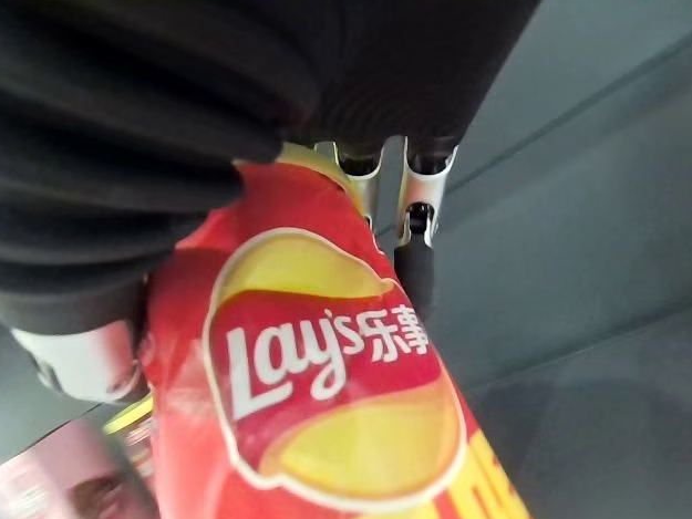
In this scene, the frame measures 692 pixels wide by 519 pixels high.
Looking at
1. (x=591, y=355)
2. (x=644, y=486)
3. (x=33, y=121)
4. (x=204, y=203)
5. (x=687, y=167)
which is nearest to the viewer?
(x=33, y=121)

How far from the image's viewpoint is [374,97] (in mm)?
80

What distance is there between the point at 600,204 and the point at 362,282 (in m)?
0.356

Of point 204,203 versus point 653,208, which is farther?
point 653,208

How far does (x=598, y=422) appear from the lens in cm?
30.2

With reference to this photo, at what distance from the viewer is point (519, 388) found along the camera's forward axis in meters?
0.387

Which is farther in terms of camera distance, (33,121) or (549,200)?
(549,200)

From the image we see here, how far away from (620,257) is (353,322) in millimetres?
381

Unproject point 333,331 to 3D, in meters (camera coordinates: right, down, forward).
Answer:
(-0.003, 0.015, 0.070)

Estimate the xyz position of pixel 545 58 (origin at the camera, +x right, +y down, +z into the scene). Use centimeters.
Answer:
(17.7, -17.9, 33.0)

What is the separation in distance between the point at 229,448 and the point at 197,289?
0.032m

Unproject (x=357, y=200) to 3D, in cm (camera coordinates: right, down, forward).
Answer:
(0.3, -1.9, 11.3)

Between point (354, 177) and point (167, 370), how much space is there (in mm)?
94

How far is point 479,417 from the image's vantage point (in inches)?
14.74

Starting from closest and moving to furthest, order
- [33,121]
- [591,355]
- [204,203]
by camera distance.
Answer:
[33,121] < [204,203] < [591,355]

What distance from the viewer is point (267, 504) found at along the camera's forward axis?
2.27 inches

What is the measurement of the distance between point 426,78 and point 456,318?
35.6cm

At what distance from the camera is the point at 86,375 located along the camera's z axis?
7.6 cm

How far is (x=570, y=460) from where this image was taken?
278 millimetres

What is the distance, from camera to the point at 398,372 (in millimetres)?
70

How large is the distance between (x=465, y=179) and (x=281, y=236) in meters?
0.326

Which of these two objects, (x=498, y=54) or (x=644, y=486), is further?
(x=644, y=486)

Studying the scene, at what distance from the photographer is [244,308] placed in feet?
0.226
